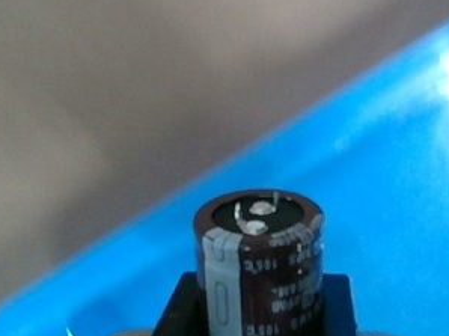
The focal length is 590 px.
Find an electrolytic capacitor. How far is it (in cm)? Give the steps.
Pixel: (262, 306)
Endpoints: (205, 303), (321, 303)
Apparent span = 321 − 205 = 116 px
True span ≈ 2.6 cm
Depth = focal length × true span ÷ apparent span = 590 × 2.6 ÷ 116 = 13.2 cm
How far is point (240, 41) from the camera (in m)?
0.202
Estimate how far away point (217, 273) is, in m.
0.123
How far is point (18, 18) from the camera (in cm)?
19.9
